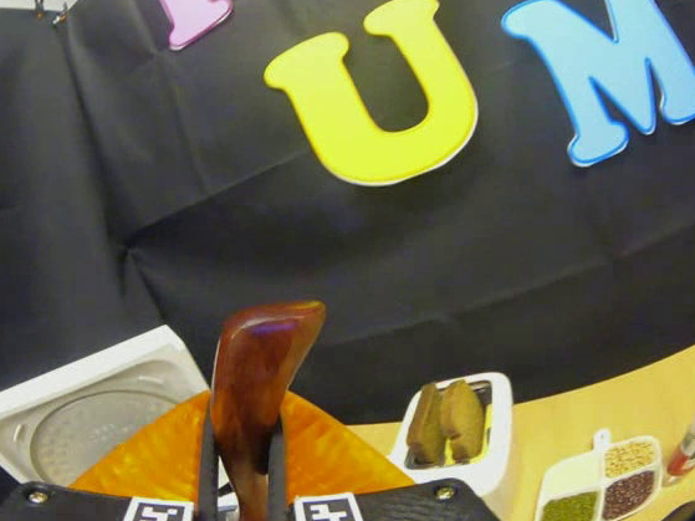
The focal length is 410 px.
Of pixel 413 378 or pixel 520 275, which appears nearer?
pixel 520 275

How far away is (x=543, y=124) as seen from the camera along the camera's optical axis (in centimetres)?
52.4

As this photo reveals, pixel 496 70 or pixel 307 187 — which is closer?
pixel 496 70

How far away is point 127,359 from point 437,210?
0.492 m

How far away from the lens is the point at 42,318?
682 mm

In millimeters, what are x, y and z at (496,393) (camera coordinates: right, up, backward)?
(180, -171, -416)

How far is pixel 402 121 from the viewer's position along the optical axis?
0.587 m

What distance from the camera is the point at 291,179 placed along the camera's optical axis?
66.5cm

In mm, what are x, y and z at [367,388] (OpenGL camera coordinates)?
(50, -278, -740)

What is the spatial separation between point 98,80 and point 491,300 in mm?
1005

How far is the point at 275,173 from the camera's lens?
670 mm

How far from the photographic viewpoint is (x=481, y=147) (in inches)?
22.27

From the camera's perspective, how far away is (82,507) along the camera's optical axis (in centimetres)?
5.6

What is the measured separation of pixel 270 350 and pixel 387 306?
23.29 inches

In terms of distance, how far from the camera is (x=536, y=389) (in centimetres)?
64.4

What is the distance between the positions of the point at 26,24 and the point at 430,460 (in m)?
1.404

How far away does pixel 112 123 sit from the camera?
2.469 ft

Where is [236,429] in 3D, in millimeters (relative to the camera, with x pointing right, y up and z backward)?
(-29, -57, -105)

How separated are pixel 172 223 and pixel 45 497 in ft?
2.577

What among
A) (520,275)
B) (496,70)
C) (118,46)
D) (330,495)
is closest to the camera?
(330,495)

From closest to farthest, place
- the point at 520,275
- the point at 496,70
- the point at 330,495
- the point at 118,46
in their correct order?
the point at 330,495
the point at 496,70
the point at 520,275
the point at 118,46

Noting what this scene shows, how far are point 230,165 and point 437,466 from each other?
0.631 metres
